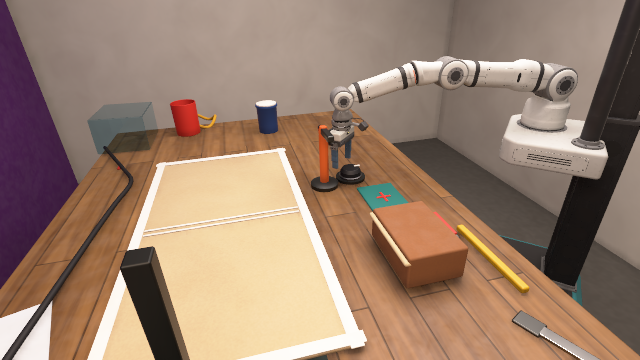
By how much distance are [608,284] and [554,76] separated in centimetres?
129.8

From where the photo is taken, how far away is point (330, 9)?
2.890m

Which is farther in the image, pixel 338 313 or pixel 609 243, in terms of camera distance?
pixel 609 243

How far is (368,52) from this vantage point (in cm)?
312.6

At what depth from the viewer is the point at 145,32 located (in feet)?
8.678

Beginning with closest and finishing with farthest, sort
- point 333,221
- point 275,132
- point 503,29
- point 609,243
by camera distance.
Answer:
point 333,221, point 275,132, point 609,243, point 503,29

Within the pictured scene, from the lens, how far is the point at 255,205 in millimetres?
1152

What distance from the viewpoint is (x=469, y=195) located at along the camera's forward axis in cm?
265.4

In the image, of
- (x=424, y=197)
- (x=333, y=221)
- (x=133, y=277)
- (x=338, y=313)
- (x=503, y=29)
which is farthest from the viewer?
(x=503, y=29)

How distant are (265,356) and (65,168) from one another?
2.835 m

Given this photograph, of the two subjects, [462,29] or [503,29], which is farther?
[462,29]

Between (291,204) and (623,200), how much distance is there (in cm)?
193.5

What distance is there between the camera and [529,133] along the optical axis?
1.255m

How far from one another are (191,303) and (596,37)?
2.418 metres

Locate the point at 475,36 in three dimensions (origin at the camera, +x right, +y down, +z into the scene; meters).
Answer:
(1.283, -1.184, 2.910)

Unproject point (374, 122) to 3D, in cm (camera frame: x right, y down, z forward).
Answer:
(53.3, -56.2, 345.0)

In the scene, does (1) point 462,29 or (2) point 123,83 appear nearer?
(2) point 123,83

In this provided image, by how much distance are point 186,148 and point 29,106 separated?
5.183 ft

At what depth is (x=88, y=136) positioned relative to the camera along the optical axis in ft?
9.422

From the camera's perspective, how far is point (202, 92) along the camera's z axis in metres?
2.935

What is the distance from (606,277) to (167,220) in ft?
7.135

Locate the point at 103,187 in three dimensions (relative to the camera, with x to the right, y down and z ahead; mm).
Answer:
(-810, 28, 1320)

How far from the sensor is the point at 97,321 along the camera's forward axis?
2.524ft
